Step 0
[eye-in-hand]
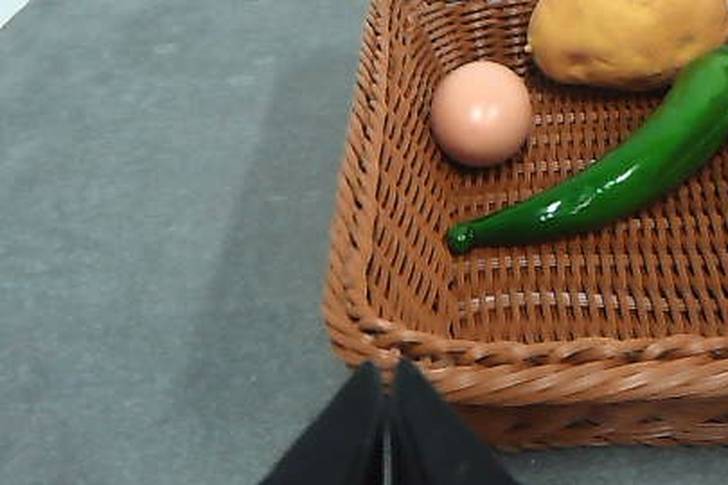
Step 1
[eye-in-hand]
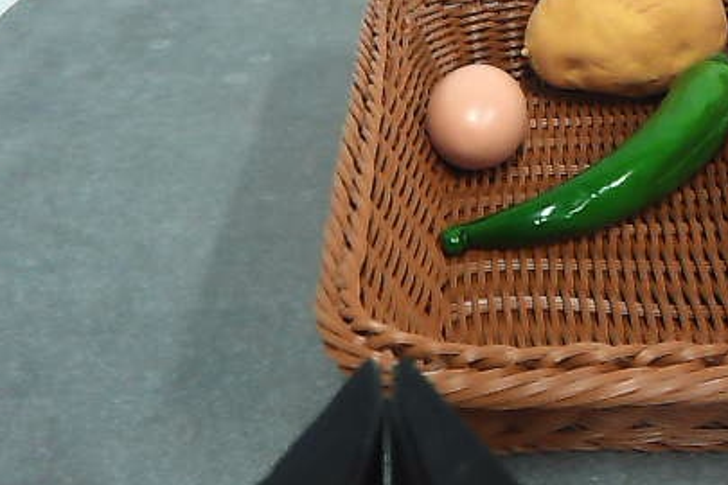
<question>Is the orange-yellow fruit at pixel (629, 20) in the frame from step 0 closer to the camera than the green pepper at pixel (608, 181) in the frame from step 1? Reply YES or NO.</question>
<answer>NO.</answer>
